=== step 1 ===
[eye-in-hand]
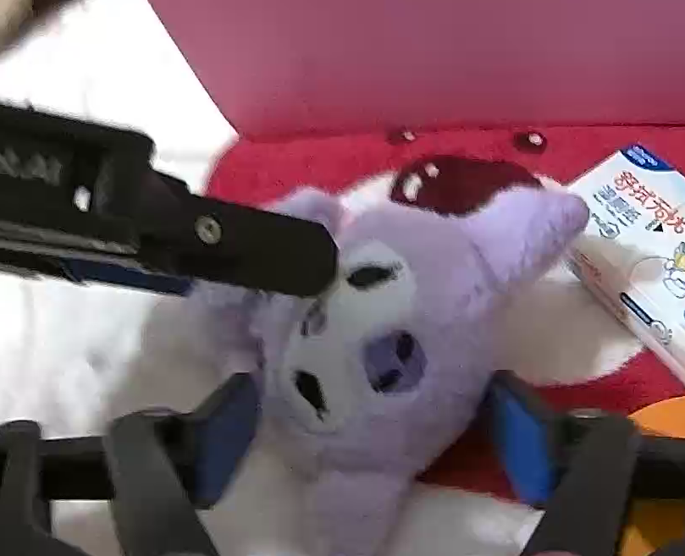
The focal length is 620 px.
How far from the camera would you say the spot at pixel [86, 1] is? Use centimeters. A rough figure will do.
46 cm.

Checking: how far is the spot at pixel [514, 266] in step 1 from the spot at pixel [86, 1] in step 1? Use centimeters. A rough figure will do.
47 cm.

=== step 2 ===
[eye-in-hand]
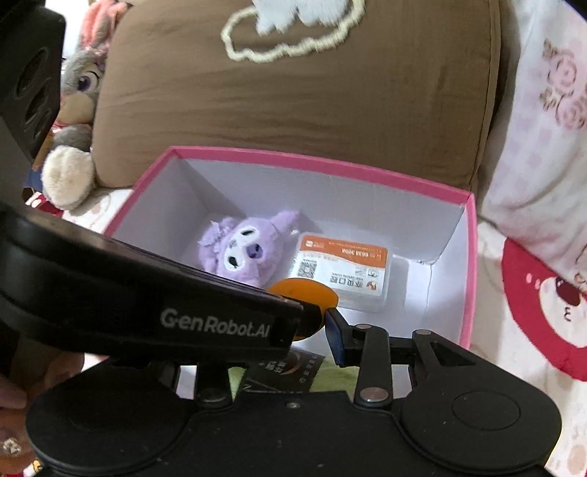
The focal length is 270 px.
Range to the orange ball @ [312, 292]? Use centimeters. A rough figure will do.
15 cm.

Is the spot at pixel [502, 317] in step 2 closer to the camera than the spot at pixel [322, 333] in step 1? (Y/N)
N.

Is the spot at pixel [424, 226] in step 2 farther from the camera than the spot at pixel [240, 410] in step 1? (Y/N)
Y.

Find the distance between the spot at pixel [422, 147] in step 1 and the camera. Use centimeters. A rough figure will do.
23 cm.

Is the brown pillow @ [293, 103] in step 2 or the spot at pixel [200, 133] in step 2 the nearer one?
The brown pillow @ [293, 103] in step 2.

